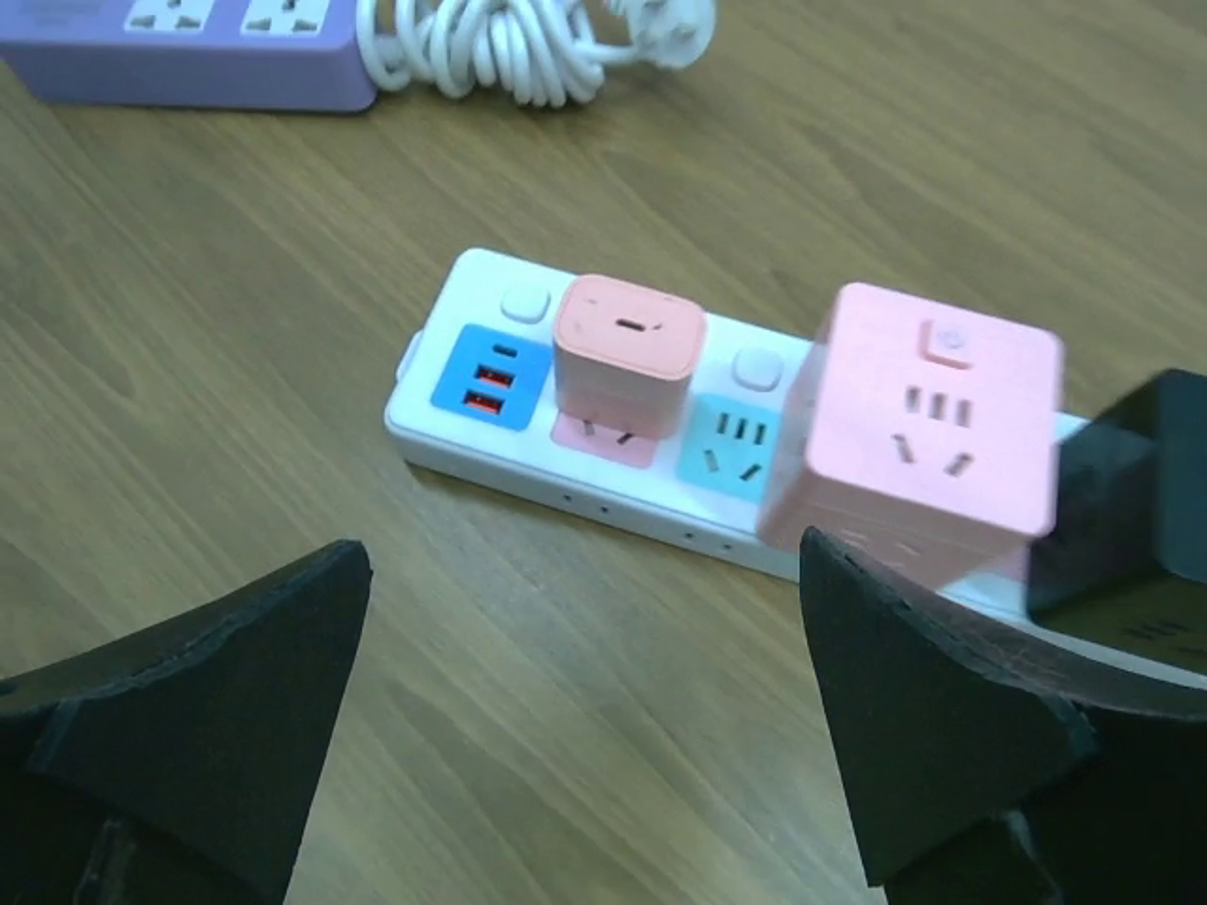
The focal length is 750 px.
[request] What distance separates the pink cube socket at <627, 340> from the white power strip at <500, 293>?
[reply] Approx. 7.3 cm
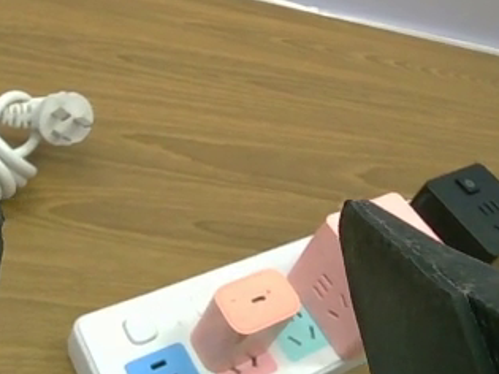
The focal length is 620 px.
[request] What distance separates the small pink plug at <249, 309> from the white power strip at <125, 346>?
[reply] Approx. 6.5 cm
